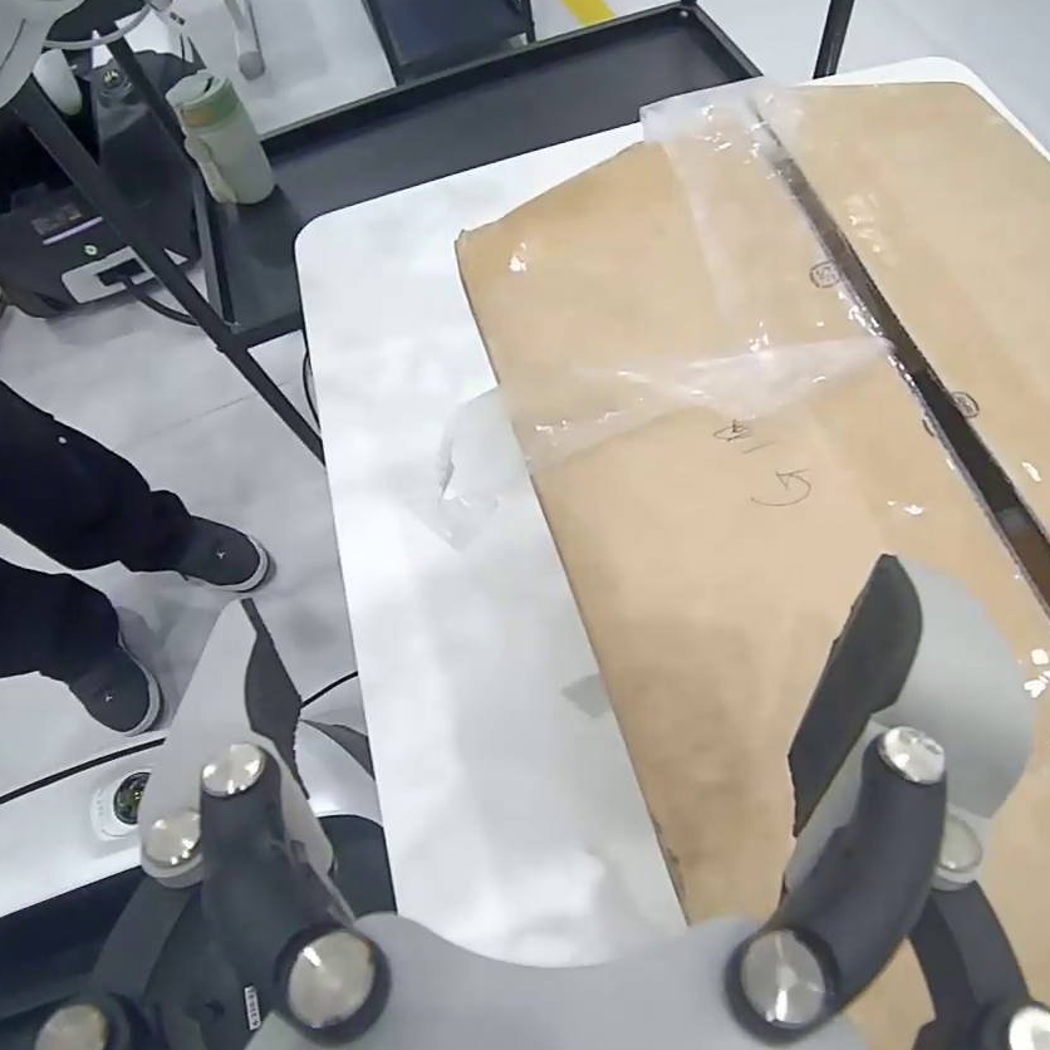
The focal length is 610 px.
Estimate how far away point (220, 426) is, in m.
1.21
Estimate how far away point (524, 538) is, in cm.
37.1
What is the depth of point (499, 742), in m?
0.33
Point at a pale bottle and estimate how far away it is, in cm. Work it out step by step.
Location: (221, 143)
Edge pixels: (191, 156), (252, 124)
Span in the image = sqrt((252 - 191)**2 + (156 - 124)**2) = 69 px
True span ~ 8.5 cm
Distance from the camera = focal length * true span / span in the image = 610 * 8.5 / 69 = 75.1 cm
